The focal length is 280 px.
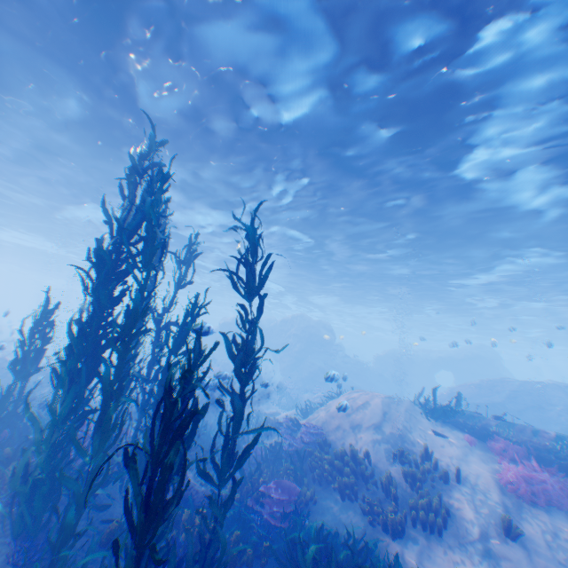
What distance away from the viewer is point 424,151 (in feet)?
35.3

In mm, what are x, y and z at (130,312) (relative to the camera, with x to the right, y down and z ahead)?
(-2880, 540, 5312)

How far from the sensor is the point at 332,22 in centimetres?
723

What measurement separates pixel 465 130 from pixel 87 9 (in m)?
12.0

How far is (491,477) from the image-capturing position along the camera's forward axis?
8.81 metres

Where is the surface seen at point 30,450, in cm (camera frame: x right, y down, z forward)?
(-436, 286, 488)

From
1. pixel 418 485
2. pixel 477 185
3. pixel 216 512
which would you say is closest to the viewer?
pixel 216 512

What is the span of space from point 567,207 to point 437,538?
14118 millimetres

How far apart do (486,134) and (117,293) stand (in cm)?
6758

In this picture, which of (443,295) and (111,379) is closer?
(111,379)

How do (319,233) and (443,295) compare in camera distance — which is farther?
(443,295)

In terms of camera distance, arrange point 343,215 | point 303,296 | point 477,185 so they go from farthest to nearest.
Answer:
point 303,296
point 343,215
point 477,185

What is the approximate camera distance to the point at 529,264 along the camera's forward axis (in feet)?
60.3

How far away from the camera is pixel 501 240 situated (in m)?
16.1

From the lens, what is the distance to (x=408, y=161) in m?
11.4

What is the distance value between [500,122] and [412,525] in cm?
1222

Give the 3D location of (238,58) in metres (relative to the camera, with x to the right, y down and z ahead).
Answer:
(-1.36, -6.74, 8.48)

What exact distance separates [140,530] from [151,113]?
1282cm

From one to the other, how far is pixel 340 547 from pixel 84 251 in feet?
120

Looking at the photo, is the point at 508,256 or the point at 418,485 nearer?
the point at 418,485

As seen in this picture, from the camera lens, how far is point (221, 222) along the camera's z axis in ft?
63.9

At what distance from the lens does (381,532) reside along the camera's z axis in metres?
7.40

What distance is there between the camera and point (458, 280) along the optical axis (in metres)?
22.9
